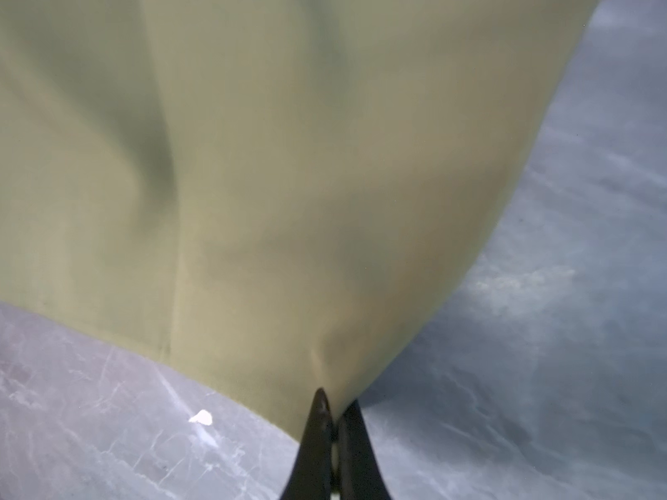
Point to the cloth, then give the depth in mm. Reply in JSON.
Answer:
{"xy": [248, 195], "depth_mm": 105}

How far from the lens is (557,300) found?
88 mm

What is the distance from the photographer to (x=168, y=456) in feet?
0.479

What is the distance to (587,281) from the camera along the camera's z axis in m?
0.085

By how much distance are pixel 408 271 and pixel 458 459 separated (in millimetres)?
66

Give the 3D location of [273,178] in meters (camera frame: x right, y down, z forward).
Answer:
(-0.022, -0.025, 0.102)

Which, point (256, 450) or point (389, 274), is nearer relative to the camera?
point (389, 274)

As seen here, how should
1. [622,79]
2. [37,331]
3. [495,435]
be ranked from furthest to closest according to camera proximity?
[37,331]
[495,435]
[622,79]

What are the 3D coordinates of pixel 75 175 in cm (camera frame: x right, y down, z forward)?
(-11.1, -3.0, 12.1)

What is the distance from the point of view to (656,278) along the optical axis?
80mm

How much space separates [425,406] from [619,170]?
0.092 meters

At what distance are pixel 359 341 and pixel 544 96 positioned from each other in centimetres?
9.6

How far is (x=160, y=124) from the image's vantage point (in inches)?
4.19

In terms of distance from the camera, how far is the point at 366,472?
0.062m

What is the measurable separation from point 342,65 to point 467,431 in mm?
126

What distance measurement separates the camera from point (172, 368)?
0.137 meters

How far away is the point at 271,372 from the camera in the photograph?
0.122m

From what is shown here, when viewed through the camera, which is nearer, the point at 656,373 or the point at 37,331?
the point at 656,373
